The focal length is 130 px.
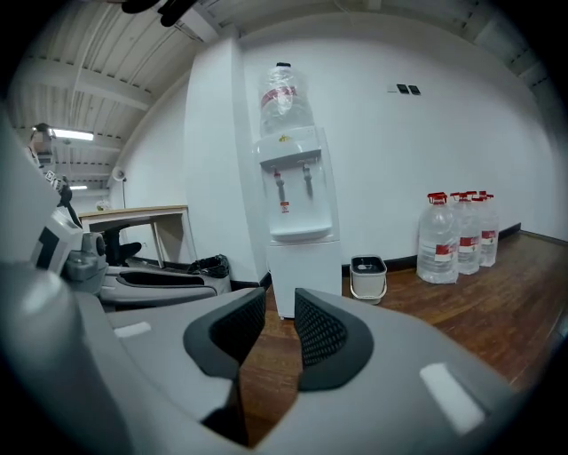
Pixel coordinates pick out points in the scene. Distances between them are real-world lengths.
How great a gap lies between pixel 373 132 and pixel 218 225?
1.17 metres

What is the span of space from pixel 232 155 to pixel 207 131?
325 mm

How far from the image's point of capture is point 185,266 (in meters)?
1.28

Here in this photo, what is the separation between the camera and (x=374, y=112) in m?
0.65

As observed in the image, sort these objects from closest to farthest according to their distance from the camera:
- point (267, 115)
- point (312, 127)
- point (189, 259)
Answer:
point (312, 127) < point (267, 115) < point (189, 259)

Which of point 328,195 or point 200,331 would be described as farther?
point 328,195

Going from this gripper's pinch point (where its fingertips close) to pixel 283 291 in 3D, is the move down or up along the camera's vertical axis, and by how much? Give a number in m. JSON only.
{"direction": "down", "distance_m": 0.243}

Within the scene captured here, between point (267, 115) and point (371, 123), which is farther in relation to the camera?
point (371, 123)

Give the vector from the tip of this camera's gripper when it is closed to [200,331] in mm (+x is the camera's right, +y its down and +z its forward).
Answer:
(-30, -3, -62)

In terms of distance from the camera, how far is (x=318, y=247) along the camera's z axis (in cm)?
47.7

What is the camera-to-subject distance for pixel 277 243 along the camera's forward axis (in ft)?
1.68

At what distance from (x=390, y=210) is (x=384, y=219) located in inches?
2.78

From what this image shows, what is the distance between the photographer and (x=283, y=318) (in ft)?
1.85

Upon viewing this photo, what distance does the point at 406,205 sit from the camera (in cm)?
67.3

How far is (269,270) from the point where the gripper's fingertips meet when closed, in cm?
87.2

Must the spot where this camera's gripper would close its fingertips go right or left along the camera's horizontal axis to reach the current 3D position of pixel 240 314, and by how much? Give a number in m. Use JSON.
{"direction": "left", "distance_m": 0.019}

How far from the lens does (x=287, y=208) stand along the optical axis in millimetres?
517

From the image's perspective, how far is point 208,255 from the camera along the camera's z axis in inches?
33.68

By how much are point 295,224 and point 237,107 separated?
89.9 cm

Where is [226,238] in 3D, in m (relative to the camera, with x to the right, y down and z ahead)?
(-0.345, 0.102, 0.790)

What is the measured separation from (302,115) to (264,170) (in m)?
0.30

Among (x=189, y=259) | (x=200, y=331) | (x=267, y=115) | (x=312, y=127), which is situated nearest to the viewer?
(x=200, y=331)

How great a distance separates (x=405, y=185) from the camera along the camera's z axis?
0.66 metres

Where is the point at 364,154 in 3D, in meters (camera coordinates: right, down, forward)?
(0.519, -0.431, 0.715)

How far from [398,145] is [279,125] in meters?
0.79

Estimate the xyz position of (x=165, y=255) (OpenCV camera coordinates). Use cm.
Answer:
(-153.6, 43.8, 140.2)

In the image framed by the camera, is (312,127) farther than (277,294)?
No
